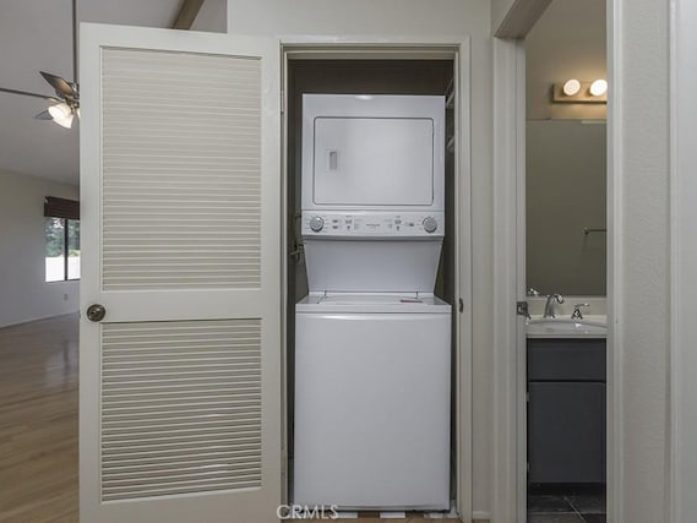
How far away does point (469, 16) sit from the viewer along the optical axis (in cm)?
169

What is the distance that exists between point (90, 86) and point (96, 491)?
154 centimetres

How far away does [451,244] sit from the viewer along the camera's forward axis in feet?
7.21

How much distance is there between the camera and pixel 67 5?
2.86m

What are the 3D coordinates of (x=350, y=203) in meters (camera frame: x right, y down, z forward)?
(0.01, -0.28, 1.92)

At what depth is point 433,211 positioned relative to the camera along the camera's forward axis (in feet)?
6.24

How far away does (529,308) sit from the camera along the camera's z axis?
83.5 inches

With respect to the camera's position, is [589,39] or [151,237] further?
[589,39]

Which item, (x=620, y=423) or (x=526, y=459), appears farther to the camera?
(x=526, y=459)

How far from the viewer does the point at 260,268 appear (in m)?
1.64

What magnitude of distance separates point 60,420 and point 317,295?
2117 mm

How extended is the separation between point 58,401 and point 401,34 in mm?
3471

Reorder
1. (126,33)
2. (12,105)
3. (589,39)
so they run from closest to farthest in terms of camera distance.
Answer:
(126,33) → (589,39) → (12,105)

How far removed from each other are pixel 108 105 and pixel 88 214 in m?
0.42

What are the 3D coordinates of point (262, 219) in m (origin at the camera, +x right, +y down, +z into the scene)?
(-0.34, -0.17, 1.64)

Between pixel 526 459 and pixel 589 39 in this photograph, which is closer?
pixel 526 459

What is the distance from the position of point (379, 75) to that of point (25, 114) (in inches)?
171

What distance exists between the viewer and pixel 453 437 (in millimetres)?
2068

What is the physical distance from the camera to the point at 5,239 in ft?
20.9

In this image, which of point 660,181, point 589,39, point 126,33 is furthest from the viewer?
point 589,39

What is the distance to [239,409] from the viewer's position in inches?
64.6

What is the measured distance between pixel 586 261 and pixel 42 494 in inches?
116

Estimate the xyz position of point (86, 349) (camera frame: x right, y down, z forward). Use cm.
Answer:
(-99, 34, 157)
